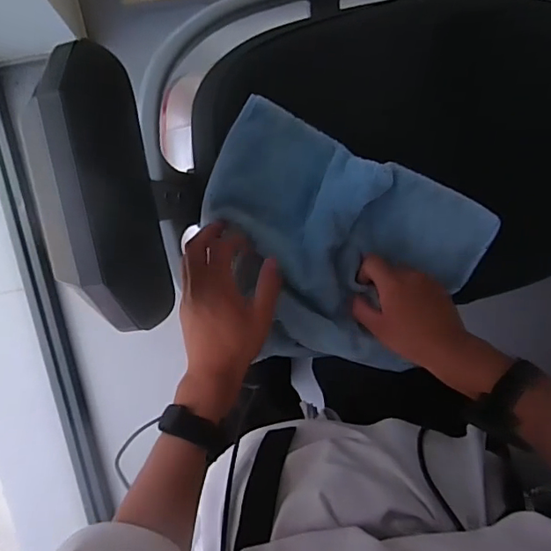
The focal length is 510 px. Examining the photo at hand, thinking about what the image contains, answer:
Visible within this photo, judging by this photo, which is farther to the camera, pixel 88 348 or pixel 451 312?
pixel 88 348

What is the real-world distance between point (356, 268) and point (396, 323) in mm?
69

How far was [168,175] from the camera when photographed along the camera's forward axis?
0.536m

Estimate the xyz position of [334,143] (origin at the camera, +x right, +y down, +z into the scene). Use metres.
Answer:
(0.058, -0.130, 0.498)

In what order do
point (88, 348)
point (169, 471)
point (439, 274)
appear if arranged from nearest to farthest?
point (169, 471), point (439, 274), point (88, 348)

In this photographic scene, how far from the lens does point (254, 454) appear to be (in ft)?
1.686

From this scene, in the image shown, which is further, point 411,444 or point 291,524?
point 411,444

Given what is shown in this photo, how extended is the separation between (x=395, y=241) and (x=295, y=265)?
10.8cm

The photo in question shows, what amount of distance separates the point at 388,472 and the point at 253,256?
232 mm

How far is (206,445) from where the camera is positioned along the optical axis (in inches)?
16.33

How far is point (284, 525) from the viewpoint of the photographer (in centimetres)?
43.6

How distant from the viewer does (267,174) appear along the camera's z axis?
1.607 ft

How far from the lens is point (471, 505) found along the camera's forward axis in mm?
442

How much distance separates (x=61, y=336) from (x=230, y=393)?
0.972 meters

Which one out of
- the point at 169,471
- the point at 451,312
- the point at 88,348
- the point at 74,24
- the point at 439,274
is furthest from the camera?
the point at 88,348

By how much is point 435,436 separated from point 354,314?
153mm

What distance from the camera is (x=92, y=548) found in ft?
1.136

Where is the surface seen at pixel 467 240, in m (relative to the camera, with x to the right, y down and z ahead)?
(0.202, -0.036, 0.531)

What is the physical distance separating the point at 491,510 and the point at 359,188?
0.308m

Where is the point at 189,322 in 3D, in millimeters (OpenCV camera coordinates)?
(-76, 42, 448)

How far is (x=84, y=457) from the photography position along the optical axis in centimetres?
123.8

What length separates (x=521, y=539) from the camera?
1.151 ft
